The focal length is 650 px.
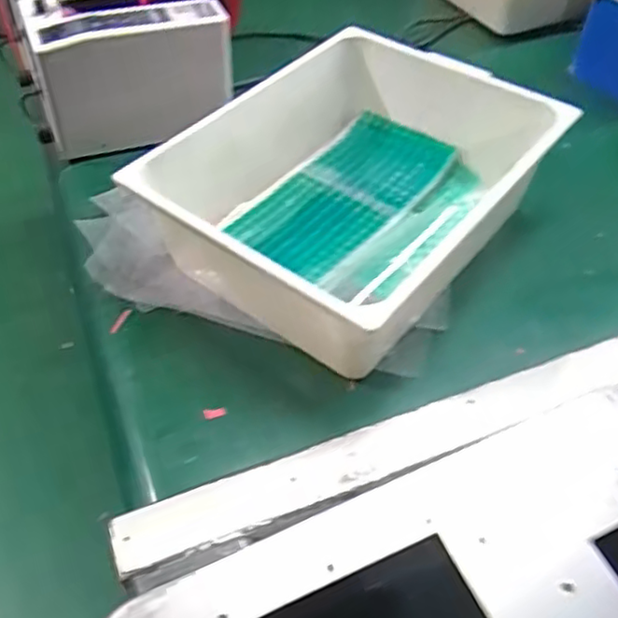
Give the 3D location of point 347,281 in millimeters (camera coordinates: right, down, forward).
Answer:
(37, -26, 621)

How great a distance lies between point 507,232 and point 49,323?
1305mm

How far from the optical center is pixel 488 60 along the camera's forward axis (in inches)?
40.02

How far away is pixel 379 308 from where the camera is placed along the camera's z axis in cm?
46.8

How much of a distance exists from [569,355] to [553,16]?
0.638m

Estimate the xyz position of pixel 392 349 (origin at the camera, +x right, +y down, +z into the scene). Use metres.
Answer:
(0.076, 0.037, 0.586)

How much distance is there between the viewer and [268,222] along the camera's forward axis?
685mm

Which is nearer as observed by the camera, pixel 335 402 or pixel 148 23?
pixel 335 402

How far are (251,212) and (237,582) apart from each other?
430 millimetres

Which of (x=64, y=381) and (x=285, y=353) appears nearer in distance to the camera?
(x=285, y=353)

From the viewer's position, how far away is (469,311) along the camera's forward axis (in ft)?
2.031

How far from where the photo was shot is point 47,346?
64.96 inches

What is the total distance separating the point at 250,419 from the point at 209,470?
0.056m

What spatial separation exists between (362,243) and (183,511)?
309mm

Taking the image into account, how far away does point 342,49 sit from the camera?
0.736m

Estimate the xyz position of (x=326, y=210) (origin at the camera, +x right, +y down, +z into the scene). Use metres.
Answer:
(0.019, -0.106, 0.696)

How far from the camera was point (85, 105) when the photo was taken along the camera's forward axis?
845 mm

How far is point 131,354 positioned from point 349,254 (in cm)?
23.1

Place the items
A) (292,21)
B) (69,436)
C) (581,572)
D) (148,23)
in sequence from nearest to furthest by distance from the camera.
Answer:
(581,572) < (148,23) < (292,21) < (69,436)

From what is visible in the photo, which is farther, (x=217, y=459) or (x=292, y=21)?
(x=292, y=21)

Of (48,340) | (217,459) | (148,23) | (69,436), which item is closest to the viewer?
(217,459)

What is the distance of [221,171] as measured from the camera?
67.1cm

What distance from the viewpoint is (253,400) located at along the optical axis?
554mm
